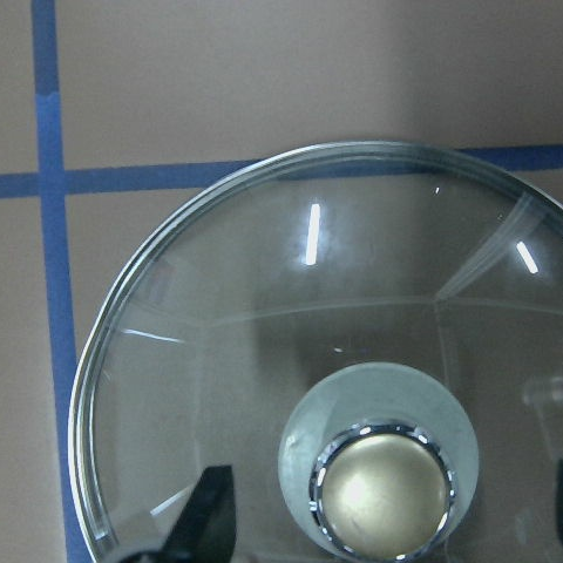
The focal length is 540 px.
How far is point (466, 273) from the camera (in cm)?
22.2
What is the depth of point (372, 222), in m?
0.221
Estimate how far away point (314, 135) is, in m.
0.221
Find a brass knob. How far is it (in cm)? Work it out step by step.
Position in the image: (381, 497)
Endpoints: (339, 452), (431, 540)
Size in the image = √((431 − 339)² + (540 − 452)²) = 127 px
Physical size ≈ 3.7 cm
Distance from the camera = focal length × physical size ÷ size in the image = 540 × 3.7 ÷ 127 = 15.7 cm
